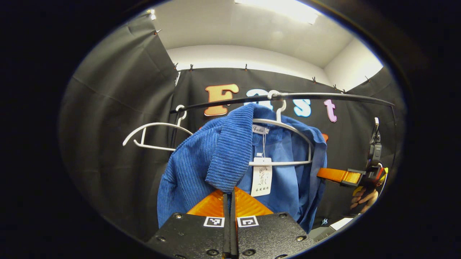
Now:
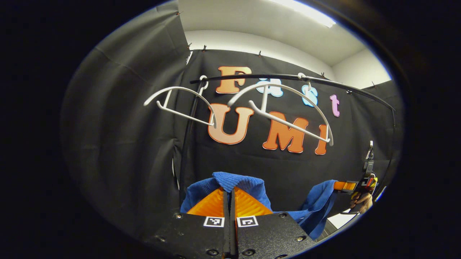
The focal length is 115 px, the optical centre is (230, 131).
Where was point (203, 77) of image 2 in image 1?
[180, 107]
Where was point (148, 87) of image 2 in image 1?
[138, 115]
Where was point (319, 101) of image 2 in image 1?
[313, 109]
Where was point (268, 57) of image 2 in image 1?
[255, 70]
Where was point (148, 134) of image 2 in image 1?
[144, 159]
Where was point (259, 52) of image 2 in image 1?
[245, 66]
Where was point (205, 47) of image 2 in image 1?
[192, 66]
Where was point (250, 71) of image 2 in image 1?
[237, 88]
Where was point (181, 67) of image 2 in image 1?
[170, 90]
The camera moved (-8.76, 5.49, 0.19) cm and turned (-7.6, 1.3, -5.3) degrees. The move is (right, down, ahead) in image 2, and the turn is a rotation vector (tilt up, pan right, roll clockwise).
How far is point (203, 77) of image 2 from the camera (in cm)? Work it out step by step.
Same point in image 1: (180, 107)
Lens distortion: too large to triangulate
Depth ≈ 38.3 cm
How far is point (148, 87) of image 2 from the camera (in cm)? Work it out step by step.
Same point in image 1: (138, 115)
Lens distortion: too large to triangulate
Depth ≈ 49.4 cm
